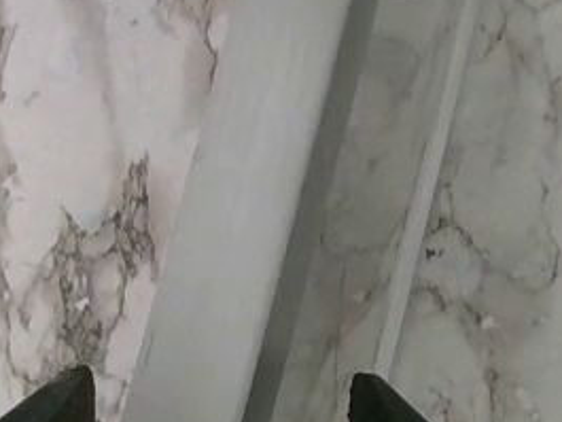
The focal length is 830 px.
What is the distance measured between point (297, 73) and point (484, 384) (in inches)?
13.59

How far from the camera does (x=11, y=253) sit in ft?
1.58

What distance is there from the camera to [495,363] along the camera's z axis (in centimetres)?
42.3

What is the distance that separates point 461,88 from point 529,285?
11.2 cm

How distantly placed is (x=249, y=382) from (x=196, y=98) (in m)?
0.39

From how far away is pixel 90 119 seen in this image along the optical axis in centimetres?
49.1

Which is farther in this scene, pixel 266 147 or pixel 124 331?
pixel 124 331

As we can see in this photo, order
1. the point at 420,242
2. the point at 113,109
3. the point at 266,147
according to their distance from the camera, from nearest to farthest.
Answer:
the point at 266,147 < the point at 420,242 < the point at 113,109

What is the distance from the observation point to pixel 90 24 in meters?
0.50

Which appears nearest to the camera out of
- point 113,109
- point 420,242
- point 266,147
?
point 266,147

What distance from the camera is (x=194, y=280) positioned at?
4.32 inches

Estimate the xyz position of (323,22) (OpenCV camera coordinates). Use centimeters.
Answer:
(0.5, -2.4, 11.0)

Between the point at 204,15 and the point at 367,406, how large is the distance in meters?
0.40

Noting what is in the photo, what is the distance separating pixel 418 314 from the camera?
435mm

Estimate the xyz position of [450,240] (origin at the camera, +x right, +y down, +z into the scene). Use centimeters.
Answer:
(8.9, 1.6, 44.0)

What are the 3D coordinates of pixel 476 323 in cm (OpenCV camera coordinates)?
(10.1, 5.8, 42.9)

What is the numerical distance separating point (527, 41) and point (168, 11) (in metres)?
0.20

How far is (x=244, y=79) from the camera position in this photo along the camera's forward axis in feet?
0.36

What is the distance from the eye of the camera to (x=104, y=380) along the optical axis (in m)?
0.46

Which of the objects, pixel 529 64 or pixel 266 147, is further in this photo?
pixel 529 64

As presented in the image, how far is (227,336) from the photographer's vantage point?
0.11m

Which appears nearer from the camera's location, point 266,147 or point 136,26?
point 266,147

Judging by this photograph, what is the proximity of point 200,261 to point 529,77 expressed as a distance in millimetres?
378
